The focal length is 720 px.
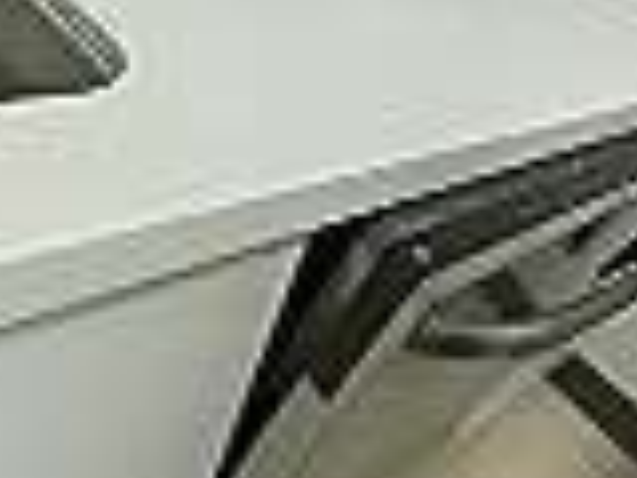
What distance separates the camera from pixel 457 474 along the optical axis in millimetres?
1411

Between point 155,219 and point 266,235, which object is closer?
point 155,219

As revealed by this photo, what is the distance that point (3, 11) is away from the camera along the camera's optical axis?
526 millimetres

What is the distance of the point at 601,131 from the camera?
0.631m

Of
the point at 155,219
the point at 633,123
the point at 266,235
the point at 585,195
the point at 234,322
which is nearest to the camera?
the point at 155,219

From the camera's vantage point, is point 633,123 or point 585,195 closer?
point 585,195

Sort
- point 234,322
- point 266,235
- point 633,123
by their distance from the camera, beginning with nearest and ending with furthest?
point 266,235 < point 234,322 < point 633,123

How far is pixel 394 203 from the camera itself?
0.491m

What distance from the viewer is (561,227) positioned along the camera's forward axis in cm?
56.1

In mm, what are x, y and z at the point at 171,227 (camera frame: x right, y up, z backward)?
(-69, 6, -346)

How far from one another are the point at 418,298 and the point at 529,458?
118.0 cm

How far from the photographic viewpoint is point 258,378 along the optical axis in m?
0.581

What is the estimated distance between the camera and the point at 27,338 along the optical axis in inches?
14.56

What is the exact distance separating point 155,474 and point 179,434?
0.047 metres

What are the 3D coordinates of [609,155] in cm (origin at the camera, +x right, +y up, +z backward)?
(26.3, 7.6, -64.1)

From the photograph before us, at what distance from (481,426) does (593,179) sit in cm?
103.1

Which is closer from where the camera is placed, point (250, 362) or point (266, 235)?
point (266, 235)

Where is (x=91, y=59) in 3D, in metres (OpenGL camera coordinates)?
(-0.141, 0.112, -0.456)

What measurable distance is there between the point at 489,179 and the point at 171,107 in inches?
10.26

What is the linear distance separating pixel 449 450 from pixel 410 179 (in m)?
1.106

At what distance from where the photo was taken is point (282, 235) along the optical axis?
0.412m

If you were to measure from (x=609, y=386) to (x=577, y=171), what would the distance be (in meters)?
1.125

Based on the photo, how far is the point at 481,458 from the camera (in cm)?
146.1
